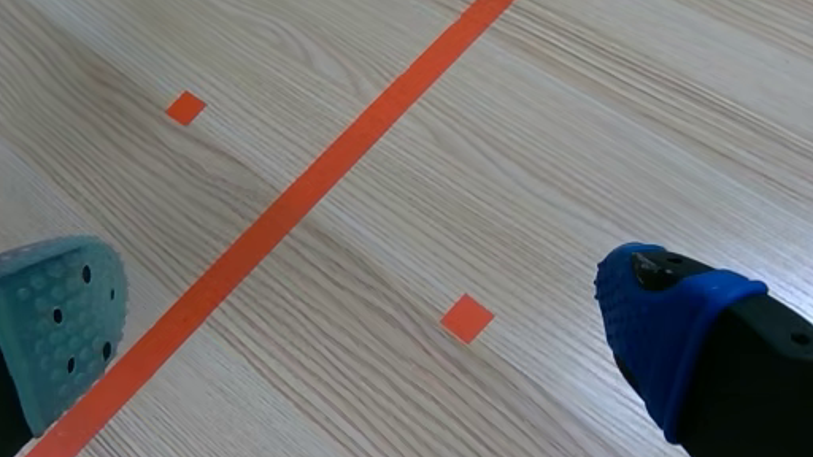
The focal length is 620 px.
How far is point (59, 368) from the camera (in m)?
0.101
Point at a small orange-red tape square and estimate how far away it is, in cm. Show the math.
Location: (467, 316)
Edge pixels: (453, 334), (480, 304)
Span in the image = √((480 − 453)² + (334 − 304)²) = 40 px
Physical span ≈ 2.0 cm
Distance = focal length × physical span / span in the image = 620 × 2.0 / 40 = 31.0 cm
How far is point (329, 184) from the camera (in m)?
0.355
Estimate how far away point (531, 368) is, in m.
0.304
